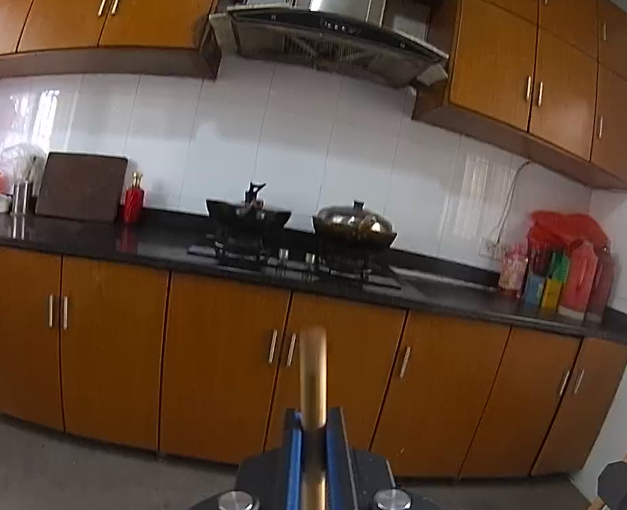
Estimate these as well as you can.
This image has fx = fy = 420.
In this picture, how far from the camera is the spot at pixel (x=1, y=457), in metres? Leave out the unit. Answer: 1.047
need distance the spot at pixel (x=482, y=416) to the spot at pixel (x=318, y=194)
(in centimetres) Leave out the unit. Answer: 115.1
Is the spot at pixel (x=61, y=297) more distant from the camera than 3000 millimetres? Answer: No
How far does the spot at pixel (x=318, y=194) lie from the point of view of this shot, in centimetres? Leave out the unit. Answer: 182.1
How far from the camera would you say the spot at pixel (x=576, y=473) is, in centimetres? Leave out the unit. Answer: 155.0
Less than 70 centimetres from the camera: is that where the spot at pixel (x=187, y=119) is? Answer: No
